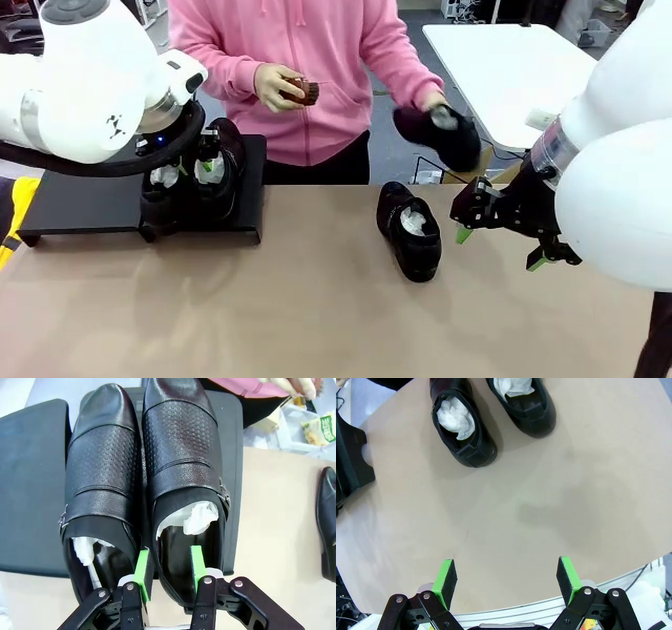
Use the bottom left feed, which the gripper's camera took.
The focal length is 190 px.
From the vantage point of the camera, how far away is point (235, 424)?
8.64 inches

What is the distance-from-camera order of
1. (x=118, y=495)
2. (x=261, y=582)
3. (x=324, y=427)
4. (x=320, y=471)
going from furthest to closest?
1. (x=324, y=427)
2. (x=320, y=471)
3. (x=261, y=582)
4. (x=118, y=495)

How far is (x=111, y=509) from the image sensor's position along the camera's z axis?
0.140 m

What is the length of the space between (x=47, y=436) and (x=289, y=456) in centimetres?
44.7

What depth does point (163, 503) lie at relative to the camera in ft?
0.482

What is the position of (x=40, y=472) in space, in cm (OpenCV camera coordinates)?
(-17.1, -4.7, 21.1)

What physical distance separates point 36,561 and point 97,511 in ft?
0.636

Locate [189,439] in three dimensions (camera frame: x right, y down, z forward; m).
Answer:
(0.018, -0.059, 0.160)

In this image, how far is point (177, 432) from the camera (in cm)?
16.2

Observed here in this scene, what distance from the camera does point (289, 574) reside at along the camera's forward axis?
12.89 inches

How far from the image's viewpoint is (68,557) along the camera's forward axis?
0.491 feet

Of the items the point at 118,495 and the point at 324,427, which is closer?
the point at 118,495

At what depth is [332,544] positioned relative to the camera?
0.293 m

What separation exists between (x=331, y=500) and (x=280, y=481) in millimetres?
135

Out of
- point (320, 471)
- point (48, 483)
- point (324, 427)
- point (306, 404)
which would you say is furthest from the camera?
point (306, 404)

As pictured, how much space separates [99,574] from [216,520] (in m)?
0.137

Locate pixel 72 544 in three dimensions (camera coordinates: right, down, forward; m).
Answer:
(-0.085, 0.032, 0.150)

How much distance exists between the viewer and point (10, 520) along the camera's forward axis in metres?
0.218

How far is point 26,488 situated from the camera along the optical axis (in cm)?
21.3

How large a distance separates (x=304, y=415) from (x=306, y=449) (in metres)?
0.320

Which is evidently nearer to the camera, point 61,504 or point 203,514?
point 203,514

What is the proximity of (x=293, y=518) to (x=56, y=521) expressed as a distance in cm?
42.2

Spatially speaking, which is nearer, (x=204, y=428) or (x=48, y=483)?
(x=204, y=428)
